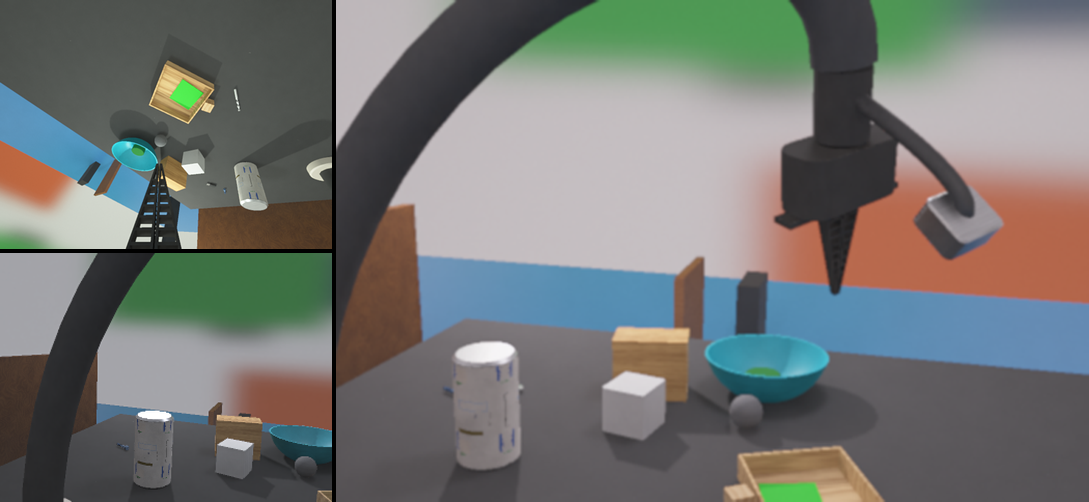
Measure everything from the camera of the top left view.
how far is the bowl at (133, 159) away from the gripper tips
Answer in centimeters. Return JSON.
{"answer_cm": 41.7}
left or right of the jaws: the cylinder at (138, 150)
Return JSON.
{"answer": "left"}
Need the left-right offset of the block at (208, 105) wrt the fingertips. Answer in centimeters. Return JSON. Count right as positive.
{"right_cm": 10.4}
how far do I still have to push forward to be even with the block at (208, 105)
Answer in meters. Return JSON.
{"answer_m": 0.186}
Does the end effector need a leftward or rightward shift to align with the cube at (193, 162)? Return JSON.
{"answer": "right"}
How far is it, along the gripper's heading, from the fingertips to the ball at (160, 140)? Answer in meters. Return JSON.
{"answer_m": 0.226}
